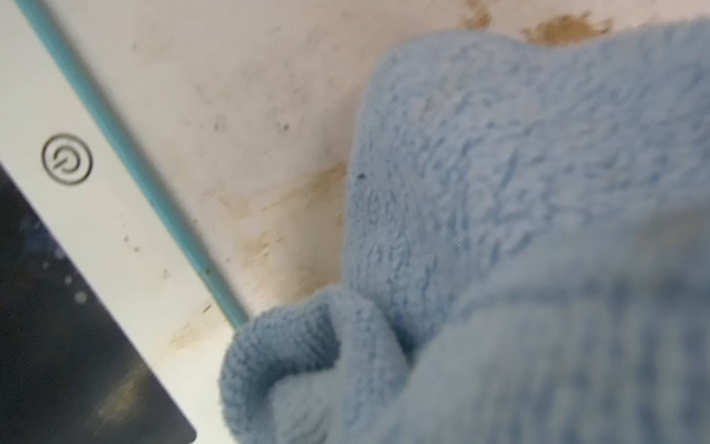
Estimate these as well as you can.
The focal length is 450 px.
Compute the depth of the surface at x=167, y=327 in camera coordinates. Answer: 155 millimeters.
Tell me the distance from the camera to the surface at x=105, y=268. Answer: 152 millimeters.
Is distance camera to the surface at x=5, y=28 smaller than 340 millimeters? Return a boolean. Answer: True
How far off is the surface at x=263, y=282 from whoever took this picture? Answer: 151 millimeters.
Please give distance of the surface at x=105, y=268 from the surface at x=633, y=16. Answer: 177 millimeters.
